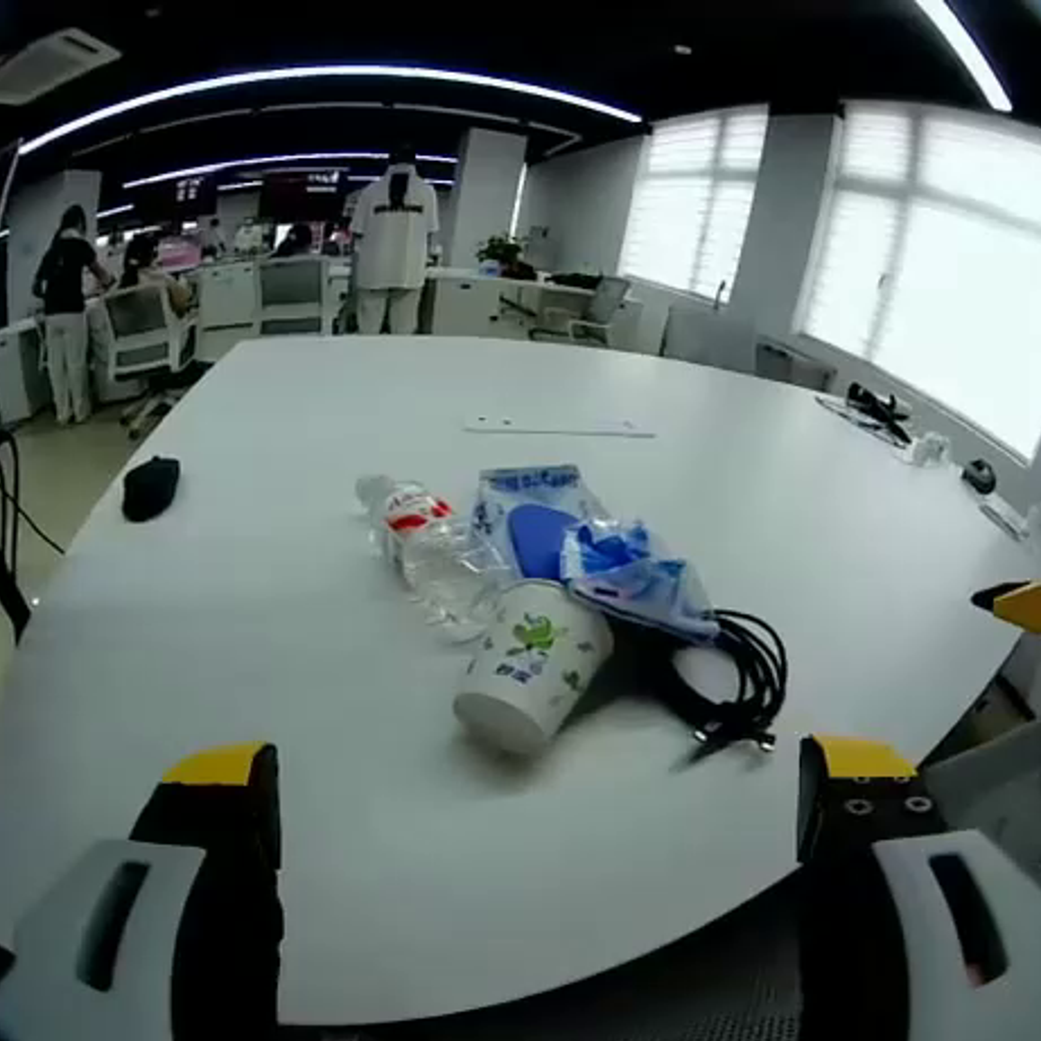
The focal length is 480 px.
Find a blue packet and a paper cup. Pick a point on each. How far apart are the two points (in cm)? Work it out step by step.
Blue packet: pixel (570, 545), depth ≈ 34.8 cm
Paper cup: pixel (527, 665), depth ≈ 23.1 cm
Difference across the image ≈ 6.4 cm
Depth difference = 34.8 - 23.1 = 11.7 cm
Distance = sqrt(difference across the image^2 + depth difference^2) = sqrt(6.4^2 + 11.7^2) = 13.3 cm
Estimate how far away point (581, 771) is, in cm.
24.2
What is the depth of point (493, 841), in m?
0.200
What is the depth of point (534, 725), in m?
0.219
